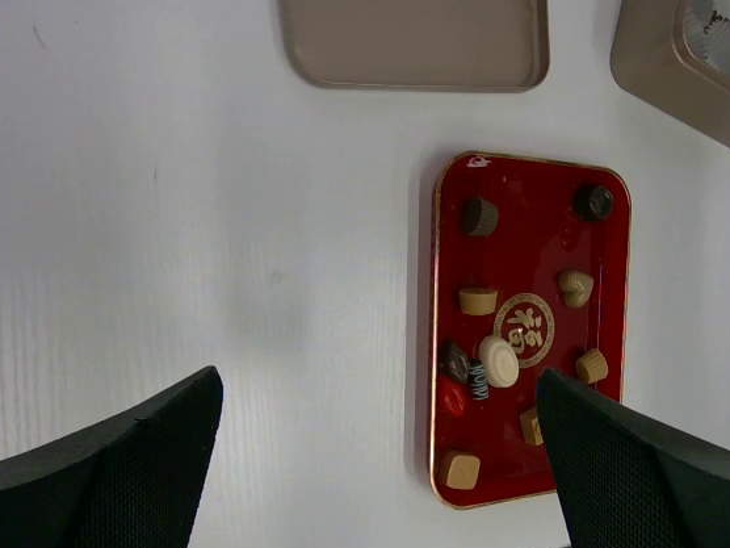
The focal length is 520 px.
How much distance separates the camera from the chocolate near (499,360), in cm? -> 35.8 cm.
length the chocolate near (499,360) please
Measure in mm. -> 38 mm.
